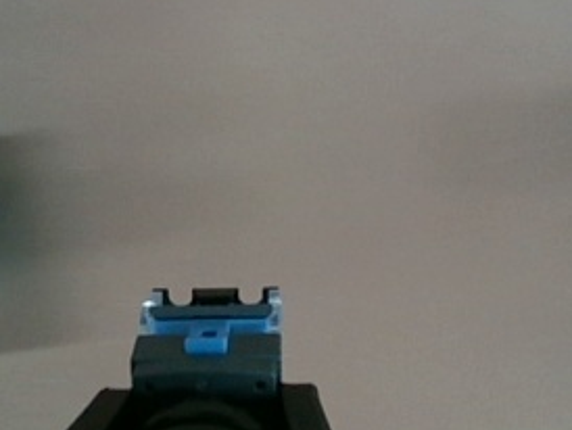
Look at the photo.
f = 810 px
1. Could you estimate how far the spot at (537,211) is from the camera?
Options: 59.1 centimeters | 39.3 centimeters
39.3 centimeters
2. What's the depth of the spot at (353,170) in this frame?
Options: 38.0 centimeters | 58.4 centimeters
38.0 centimeters
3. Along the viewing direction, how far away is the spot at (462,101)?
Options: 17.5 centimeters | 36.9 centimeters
36.9 centimeters
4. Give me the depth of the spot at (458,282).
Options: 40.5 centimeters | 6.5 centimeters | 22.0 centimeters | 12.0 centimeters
40.5 centimeters
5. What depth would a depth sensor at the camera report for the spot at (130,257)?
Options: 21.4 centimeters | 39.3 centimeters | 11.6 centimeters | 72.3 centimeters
39.3 centimeters
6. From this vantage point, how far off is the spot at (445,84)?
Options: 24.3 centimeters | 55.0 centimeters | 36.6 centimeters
36.6 centimeters
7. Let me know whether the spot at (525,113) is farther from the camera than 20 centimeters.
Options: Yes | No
Yes
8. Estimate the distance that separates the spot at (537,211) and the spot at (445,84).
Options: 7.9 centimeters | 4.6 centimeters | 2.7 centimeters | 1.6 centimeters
7.9 centimeters
